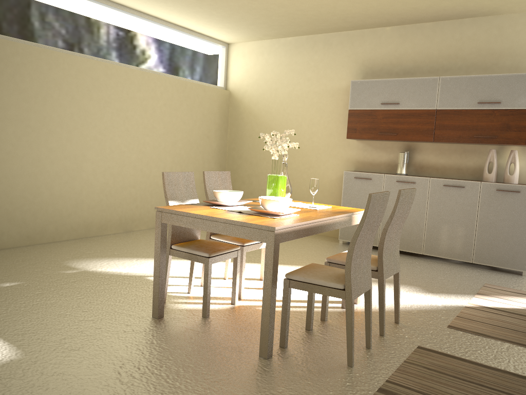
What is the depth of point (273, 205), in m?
3.088
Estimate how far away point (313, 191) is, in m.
3.605
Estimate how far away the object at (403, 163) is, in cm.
598.1
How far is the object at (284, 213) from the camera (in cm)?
314.3
